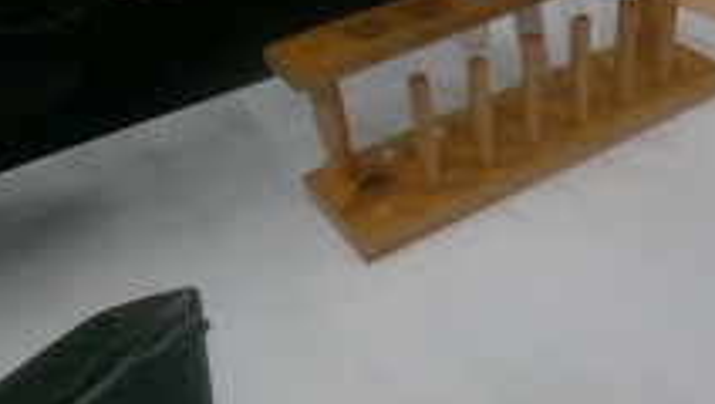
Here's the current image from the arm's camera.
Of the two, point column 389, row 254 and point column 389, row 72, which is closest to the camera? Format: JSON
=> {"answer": "point column 389, row 254"}
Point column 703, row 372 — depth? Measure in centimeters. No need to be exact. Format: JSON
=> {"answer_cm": 26}
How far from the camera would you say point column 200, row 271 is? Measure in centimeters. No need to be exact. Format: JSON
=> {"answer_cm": 36}
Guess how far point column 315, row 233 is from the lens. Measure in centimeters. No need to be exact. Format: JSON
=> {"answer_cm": 37}
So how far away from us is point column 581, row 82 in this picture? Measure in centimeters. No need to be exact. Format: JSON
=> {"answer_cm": 36}
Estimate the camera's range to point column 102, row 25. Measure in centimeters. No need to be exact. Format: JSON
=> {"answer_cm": 51}
